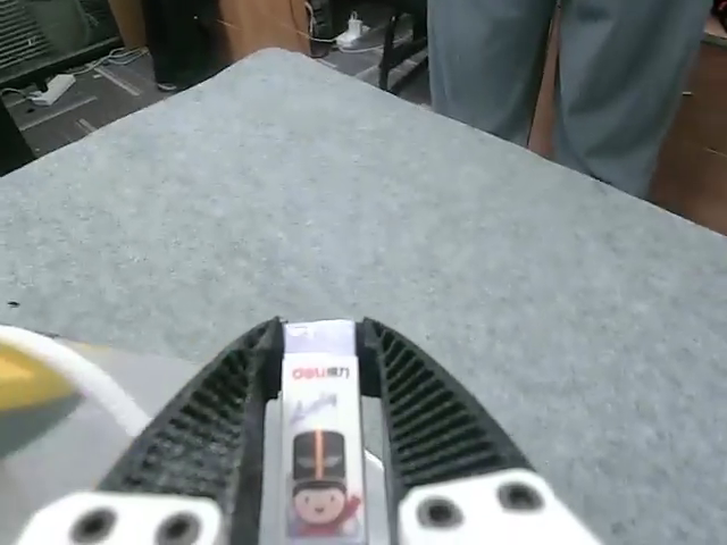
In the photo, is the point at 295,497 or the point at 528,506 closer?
the point at 528,506

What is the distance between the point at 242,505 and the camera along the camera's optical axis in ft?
0.280

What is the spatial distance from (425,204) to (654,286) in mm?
195

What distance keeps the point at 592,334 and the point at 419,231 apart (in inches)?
6.29

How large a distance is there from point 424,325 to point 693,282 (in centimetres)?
20.9

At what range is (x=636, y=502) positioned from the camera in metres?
0.289

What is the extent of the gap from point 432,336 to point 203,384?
28.1 cm

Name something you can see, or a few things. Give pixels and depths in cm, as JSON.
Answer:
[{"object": "small eraser", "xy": [318, 454], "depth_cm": 11.6}]

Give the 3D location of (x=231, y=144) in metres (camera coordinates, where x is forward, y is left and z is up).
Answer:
(0.554, 0.135, 0.131)

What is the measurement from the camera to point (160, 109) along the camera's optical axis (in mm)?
612

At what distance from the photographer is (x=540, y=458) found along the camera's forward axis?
30.9 cm

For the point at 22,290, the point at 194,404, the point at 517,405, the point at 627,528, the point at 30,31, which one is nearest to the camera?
the point at 194,404

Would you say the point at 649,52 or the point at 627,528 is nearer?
the point at 627,528

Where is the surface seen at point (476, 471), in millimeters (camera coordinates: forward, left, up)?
(85, -20, -34)

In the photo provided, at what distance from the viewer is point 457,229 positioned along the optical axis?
44.7 centimetres

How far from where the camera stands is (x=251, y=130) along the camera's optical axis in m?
0.571

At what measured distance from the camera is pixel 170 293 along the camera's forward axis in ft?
1.362

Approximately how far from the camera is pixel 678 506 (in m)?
0.286
